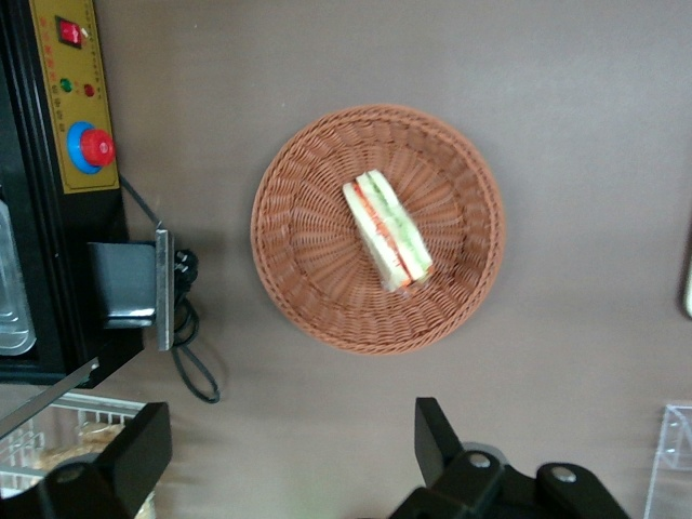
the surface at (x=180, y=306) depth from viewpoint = 577 millimetres
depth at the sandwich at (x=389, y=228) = 444 millimetres
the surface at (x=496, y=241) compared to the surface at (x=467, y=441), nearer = the surface at (x=496, y=241)
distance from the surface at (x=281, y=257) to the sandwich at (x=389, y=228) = 156 millimetres
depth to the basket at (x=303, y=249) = 540 millimetres
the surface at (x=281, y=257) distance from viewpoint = 528 millimetres
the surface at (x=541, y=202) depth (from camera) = 510 millimetres
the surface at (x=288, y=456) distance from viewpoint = 633 millimetres
